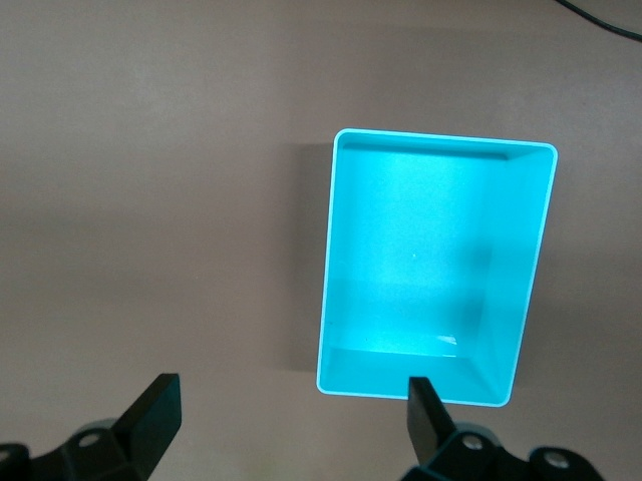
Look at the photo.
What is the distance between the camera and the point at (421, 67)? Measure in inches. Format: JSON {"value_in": 19.2}
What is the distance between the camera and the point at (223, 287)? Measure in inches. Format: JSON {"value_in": 22.1}
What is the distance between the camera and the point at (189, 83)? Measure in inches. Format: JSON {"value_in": 19.7}
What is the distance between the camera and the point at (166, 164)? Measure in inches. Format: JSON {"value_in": 20.7}
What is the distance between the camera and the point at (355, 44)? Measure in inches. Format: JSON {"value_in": 19.0}
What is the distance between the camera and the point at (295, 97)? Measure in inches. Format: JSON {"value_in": 19.7}
